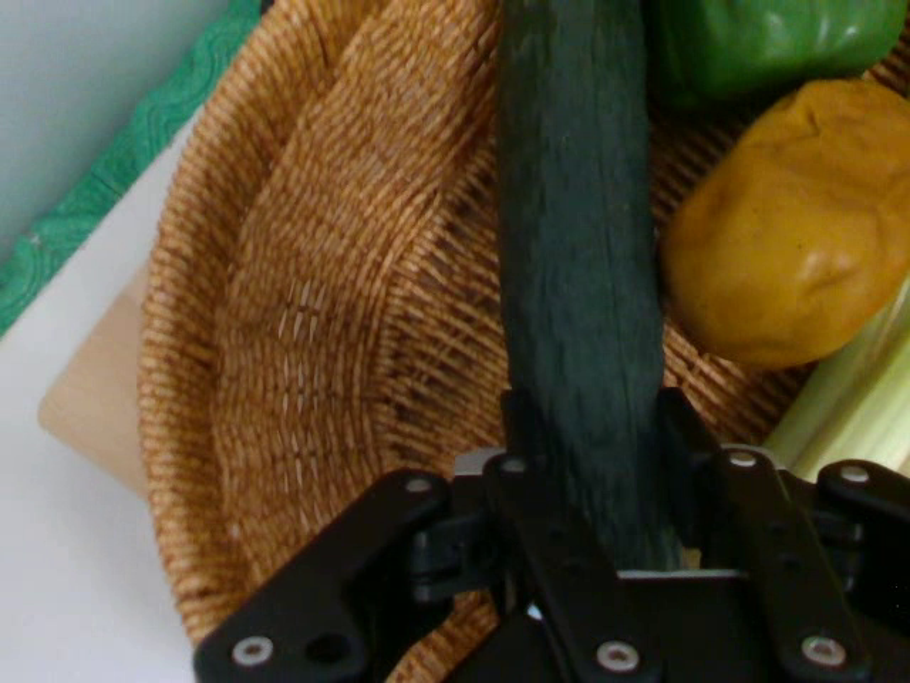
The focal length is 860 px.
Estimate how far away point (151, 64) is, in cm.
48.3
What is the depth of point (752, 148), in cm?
19.3
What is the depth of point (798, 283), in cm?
18.0
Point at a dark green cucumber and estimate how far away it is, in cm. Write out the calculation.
Location: (576, 272)
Endpoints: (502, 289), (655, 278)
Size in the image = √((655 − 502)² + (289 − 278)²) = 153 px
Physical size ≈ 3.6 cm
Distance = focal length × physical size ÷ size in the image = 860 × 3.6 ÷ 153 = 20.2 cm
